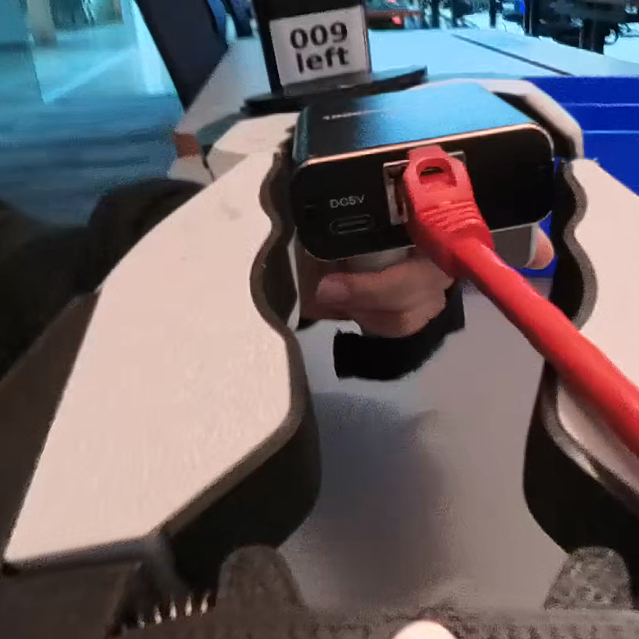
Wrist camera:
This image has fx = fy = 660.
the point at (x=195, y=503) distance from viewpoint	7.2 cm.
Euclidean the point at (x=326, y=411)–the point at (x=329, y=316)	7.5 cm.
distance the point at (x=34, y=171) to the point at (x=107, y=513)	377.1 cm.
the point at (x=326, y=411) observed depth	32.7 cm.
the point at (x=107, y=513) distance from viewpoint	7.3 cm.
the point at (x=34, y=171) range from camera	349.8 cm.
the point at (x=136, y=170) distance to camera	341.6 cm.
